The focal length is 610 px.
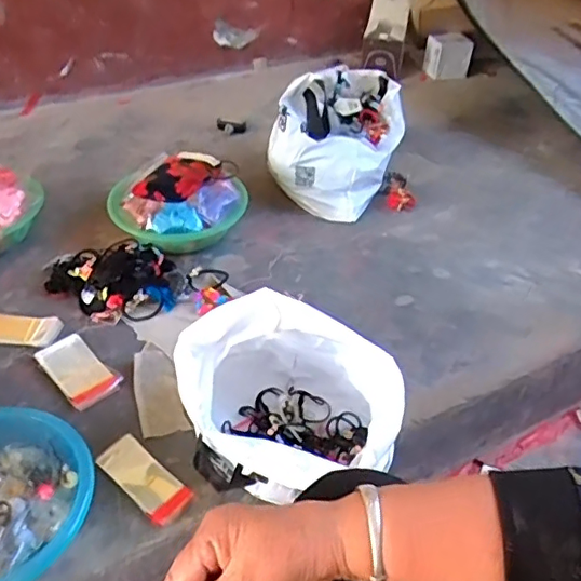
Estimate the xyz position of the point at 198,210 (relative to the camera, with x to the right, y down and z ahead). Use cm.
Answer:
(-15.8, -13.8, 105.6)

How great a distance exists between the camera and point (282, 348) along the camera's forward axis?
872 mm

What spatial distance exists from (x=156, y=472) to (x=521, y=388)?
1.777ft

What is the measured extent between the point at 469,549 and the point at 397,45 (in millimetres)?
1675

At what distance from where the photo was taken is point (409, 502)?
1.220 feet

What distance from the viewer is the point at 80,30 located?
1558 mm

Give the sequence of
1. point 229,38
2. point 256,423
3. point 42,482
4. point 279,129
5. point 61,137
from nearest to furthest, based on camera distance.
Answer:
point 42,482 → point 256,423 → point 279,129 → point 61,137 → point 229,38

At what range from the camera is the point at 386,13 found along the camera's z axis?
6.320ft

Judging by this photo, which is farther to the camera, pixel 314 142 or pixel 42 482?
pixel 314 142

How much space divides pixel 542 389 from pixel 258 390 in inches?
17.91

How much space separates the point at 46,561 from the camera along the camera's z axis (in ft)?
2.132

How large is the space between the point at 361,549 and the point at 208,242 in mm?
809

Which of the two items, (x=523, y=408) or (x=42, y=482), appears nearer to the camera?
(x=42, y=482)

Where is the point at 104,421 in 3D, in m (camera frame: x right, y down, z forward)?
(-0.253, 0.179, 0.832)

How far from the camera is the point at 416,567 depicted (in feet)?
1.171

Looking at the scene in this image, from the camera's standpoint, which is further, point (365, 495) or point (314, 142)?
point (314, 142)

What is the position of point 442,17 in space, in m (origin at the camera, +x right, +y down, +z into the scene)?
(0.430, -0.771, 1.743)

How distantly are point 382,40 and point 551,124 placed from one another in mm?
568

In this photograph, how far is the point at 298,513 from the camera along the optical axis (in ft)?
1.225

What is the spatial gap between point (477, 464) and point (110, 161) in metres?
0.972

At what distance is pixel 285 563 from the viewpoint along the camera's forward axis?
1.141 ft

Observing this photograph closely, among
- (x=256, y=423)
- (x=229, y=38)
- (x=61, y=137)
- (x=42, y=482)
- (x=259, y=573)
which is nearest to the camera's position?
(x=259, y=573)

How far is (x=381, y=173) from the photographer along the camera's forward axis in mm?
1229
